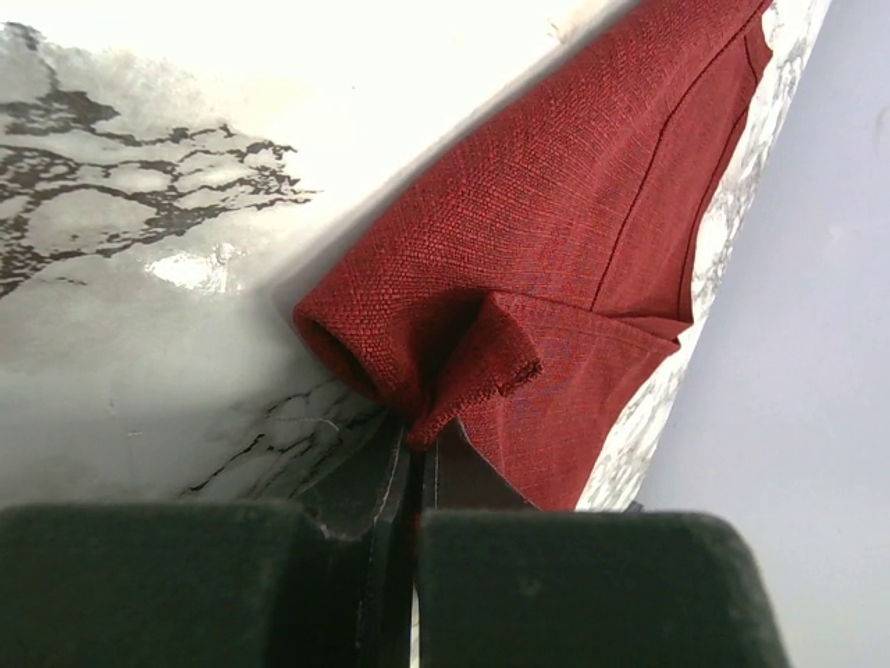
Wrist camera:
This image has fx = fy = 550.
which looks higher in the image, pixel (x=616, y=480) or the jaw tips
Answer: The jaw tips.
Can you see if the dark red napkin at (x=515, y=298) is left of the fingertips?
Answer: No.
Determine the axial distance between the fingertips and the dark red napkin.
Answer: 36mm.
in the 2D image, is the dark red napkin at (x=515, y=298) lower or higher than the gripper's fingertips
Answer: Higher.
